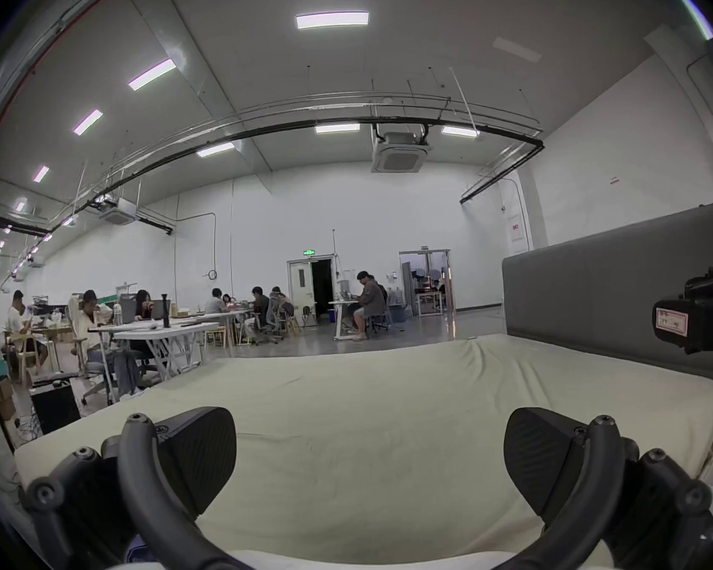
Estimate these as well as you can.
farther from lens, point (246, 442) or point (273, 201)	Point (273, 201).
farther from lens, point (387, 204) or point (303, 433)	Point (387, 204).
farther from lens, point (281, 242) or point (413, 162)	Point (281, 242).
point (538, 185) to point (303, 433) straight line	9.3 m.
